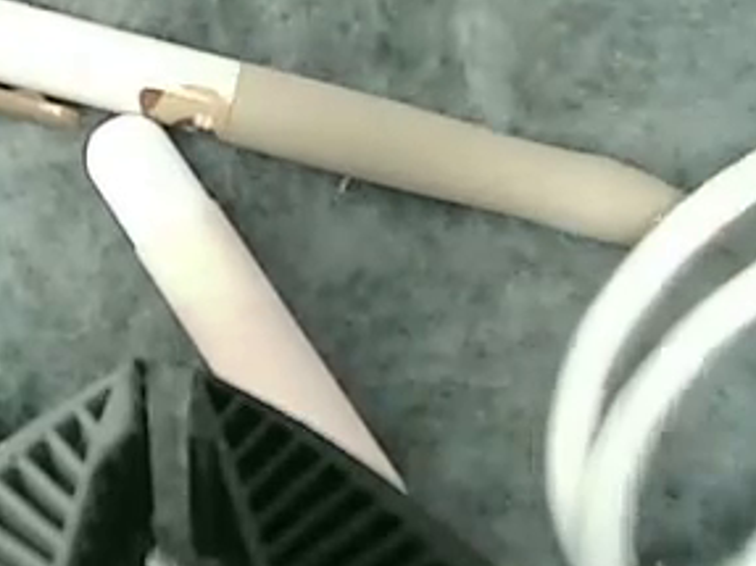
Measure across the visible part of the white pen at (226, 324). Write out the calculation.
Actual size ≈ 1.3 cm
Edge pixels: (196, 345), (274, 292)
Size in the image = √((274 − 196)² + (345 − 292)²) = 94 px
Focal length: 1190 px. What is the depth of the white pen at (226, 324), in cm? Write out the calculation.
Depth = focal length × actual size / size in the image = 1190 × 1.3 / 94 = 16.5 cm
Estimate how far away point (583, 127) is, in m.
0.179
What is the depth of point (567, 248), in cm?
17.8
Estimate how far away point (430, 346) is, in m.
0.175
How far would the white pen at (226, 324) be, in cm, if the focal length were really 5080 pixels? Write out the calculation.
Depth = focal length × actual size / size in the image = 5080 × 1.3 / 94 = 70.3 cm
